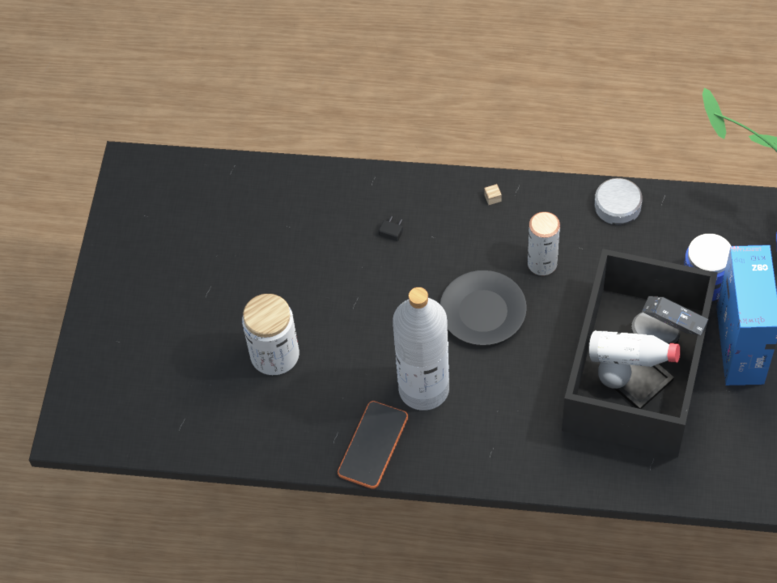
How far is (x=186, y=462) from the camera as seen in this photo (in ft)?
9.721

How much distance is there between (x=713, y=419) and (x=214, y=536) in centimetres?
113.3

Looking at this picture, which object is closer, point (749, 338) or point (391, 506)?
point (749, 338)

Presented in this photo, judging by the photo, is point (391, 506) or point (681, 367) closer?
point (681, 367)

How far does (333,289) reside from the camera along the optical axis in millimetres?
3128

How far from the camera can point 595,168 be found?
400.2cm

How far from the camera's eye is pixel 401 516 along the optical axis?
357.6 cm

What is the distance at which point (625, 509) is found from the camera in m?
2.881

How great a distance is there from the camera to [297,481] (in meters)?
2.935

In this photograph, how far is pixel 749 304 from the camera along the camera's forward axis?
2841mm

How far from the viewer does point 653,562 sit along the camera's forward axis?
349.9 centimetres

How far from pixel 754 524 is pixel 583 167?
1.335 m

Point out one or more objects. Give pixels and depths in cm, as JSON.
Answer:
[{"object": "charger", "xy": [391, 229], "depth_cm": 316.7}, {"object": "phone", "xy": [372, 444], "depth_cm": 295.5}]

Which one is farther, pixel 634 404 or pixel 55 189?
pixel 55 189

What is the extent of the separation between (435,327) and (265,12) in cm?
171.5

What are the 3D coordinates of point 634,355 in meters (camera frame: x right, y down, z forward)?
(0.408, 0.106, 2.892)

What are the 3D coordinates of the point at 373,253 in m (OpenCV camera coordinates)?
(-0.027, -0.070, 3.164)

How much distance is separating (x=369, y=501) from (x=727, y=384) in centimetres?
91.2
